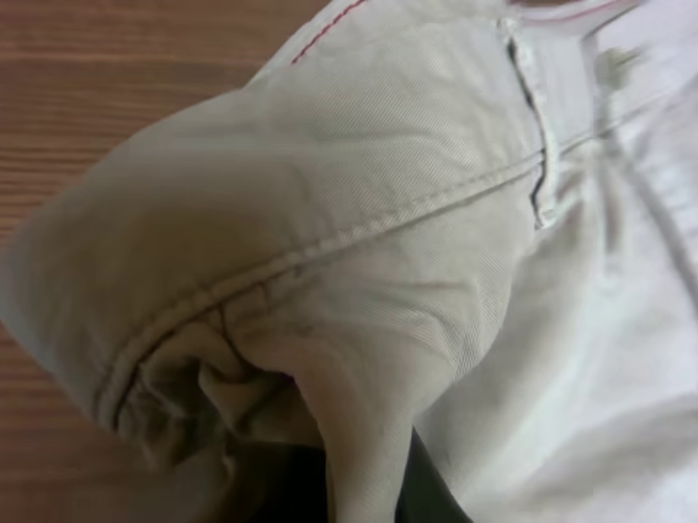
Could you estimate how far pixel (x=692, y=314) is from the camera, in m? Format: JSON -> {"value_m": 0.240}
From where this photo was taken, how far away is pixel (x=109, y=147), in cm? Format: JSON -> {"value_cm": 19.7}
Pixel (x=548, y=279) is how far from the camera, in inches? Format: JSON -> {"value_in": 8.8}
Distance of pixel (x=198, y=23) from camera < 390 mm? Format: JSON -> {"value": true}
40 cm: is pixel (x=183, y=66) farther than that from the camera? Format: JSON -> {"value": false}
